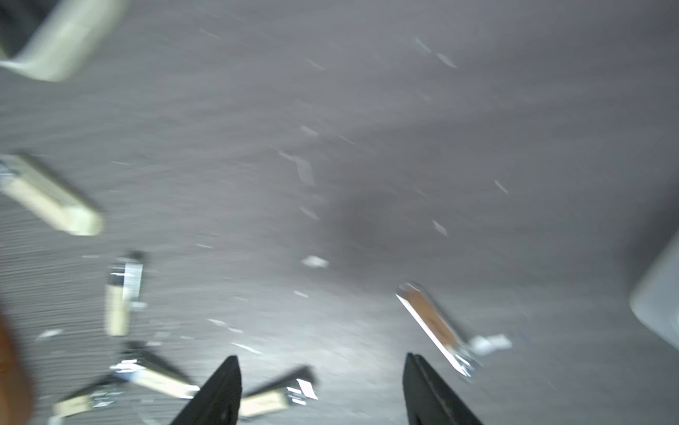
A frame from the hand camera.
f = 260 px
Q1. Range to the spot at (587, 132), in centimeters?
A1. 15.7

Q2. How far is the spot at (94, 161) from me, looking through this camera, in centimeters?
A2. 18.8

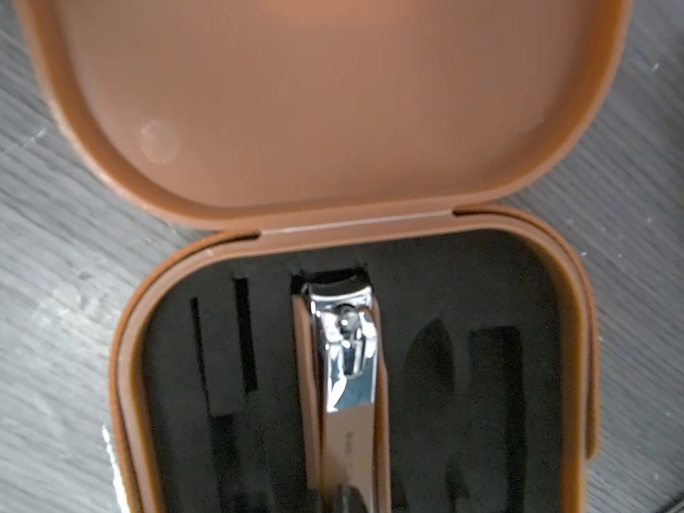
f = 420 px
Q3. Range to the spot at (611, 499), in centimeters?
A3. 12.3

Q4. How far is the spot at (54, 182) from me, looking through this camera, in centimeters?
A4. 9.3

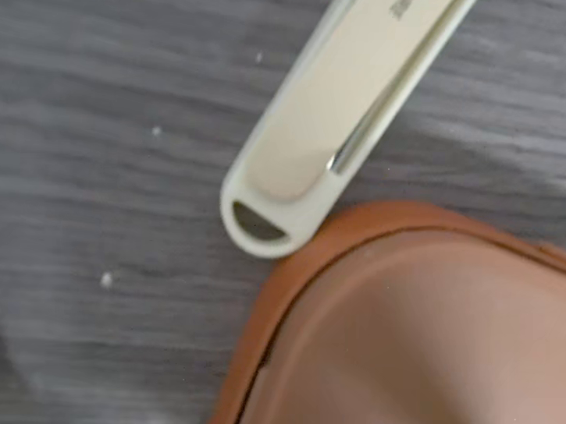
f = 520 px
Q5. Range to the spot at (310, 202), in centimeters?
A5. 9.3

Q6. How far is the spot at (393, 266) from me, looking through this camera, in centimeters?
A6. 7.9

